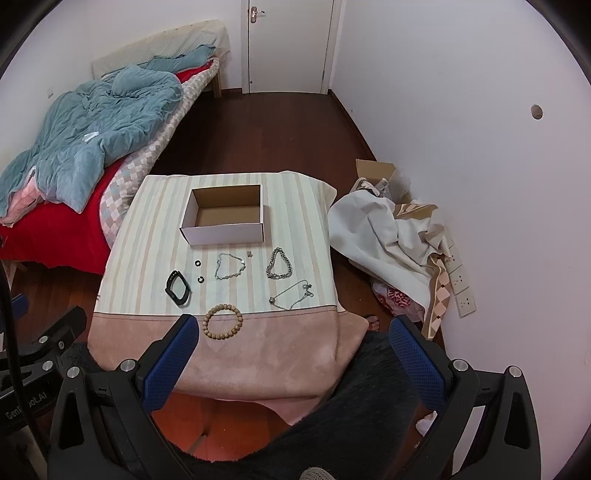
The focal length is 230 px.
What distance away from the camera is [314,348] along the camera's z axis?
0.41m

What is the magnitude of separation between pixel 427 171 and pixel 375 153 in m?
0.59

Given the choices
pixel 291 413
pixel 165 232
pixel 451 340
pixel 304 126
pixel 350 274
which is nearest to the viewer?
pixel 291 413

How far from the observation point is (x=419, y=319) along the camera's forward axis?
0.80 m

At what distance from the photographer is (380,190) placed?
41.27 inches

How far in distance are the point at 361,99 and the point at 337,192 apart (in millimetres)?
871

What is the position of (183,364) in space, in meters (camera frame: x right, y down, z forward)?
(-0.050, 0.051, 0.084)

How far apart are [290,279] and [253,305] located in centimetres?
9.7

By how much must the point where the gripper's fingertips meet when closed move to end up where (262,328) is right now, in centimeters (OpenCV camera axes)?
(-6.3, 11.4, 29.3)

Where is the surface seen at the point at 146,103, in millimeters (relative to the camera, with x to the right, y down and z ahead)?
(-727, -730, 768)

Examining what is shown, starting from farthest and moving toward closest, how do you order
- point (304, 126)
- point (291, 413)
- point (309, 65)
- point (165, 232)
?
point (309, 65) → point (304, 126) → point (165, 232) → point (291, 413)

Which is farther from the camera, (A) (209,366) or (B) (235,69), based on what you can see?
(B) (235,69)

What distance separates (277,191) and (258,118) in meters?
1.50

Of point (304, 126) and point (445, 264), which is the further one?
point (304, 126)

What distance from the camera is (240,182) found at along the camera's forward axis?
0.63 metres

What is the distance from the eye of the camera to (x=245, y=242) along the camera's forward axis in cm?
51.6

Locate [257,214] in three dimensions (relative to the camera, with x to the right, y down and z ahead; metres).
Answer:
(-0.091, -0.092, 0.563)

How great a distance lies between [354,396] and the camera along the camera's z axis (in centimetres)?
29.4

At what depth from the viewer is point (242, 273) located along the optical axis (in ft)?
1.57

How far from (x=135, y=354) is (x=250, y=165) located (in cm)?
124.8

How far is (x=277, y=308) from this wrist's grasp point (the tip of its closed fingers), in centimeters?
32.9

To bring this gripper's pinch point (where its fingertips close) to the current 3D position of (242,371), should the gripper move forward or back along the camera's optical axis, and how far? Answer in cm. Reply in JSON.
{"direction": "forward", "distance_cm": 24.4}

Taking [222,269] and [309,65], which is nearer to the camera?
[222,269]

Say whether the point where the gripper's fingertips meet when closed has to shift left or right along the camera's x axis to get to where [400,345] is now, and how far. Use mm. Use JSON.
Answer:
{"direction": "right", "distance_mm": 50}

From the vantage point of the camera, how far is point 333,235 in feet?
3.31

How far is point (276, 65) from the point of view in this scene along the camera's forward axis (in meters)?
1.79

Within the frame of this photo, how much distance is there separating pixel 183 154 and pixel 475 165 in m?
1.70
